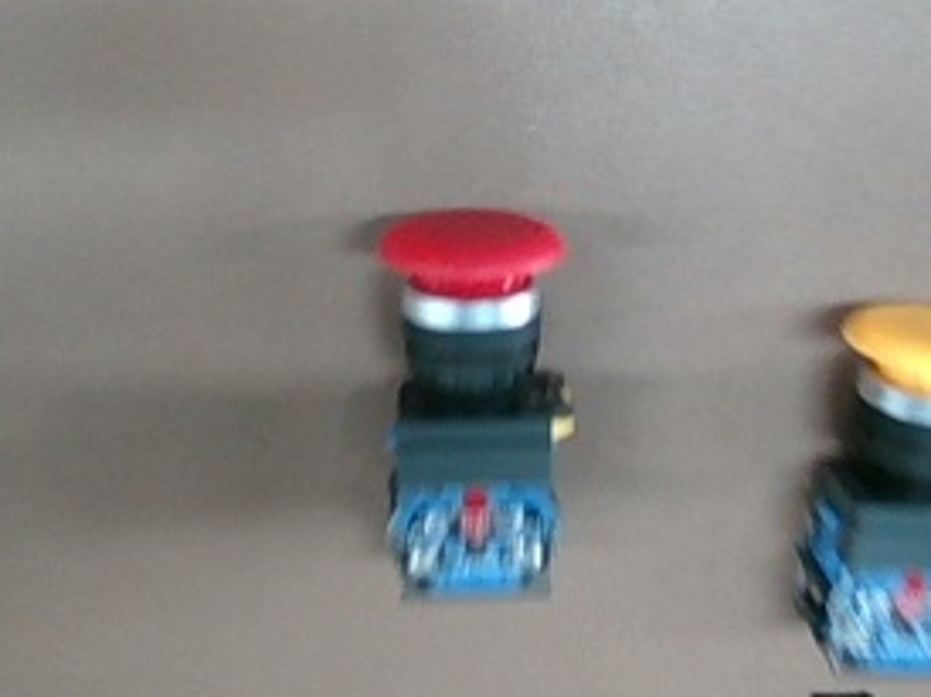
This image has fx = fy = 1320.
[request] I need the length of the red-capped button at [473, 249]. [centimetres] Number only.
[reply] 3.8
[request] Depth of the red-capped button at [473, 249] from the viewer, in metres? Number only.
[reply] 0.269
